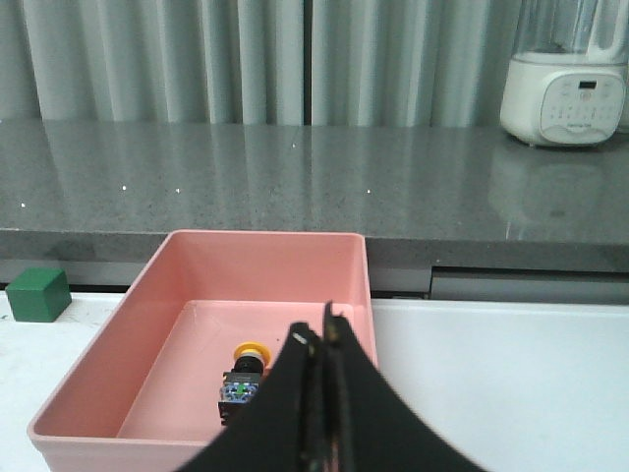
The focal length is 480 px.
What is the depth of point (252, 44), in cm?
112.5
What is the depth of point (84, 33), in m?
1.176
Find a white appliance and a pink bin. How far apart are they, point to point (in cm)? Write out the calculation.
White appliance: pixel (562, 88), depth: about 90.7 cm
Pink bin: pixel (148, 285), depth: about 51.8 cm
Gap in the image plane: about 71.4 cm
Depth gap = 90.7 - 51.8 = 38.9 cm
Total distance = sqrt(gap in the image plane^2 + depth gap^2) = sqrt(71.4^2 + 38.9^2) = 81.3 cm
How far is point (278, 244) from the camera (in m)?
0.599
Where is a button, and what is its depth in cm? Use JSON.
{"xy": [244, 376], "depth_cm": 46.3}
